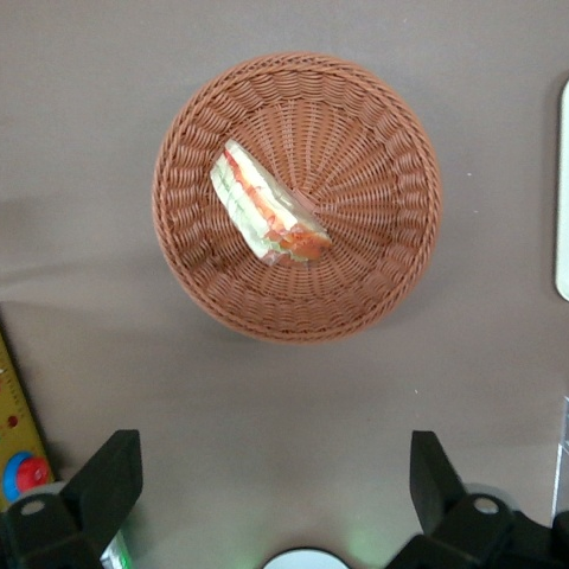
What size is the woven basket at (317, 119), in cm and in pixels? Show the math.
Real size ≈ 28.9 cm
Edge pixels: (297, 53), (297, 343)
Size in pixels = 343 - 53 = 290 px
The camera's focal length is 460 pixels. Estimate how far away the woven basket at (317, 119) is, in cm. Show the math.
Depth = focal length * real size / size in pixels = 460 * 28.9 / 290 = 45.8 cm
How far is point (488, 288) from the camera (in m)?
0.551
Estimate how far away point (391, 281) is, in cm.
50.0
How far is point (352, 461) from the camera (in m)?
0.623
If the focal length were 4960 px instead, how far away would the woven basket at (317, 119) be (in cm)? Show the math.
Depth = focal length * real size / size in pixels = 4960 * 28.9 / 290 = 494.3 cm
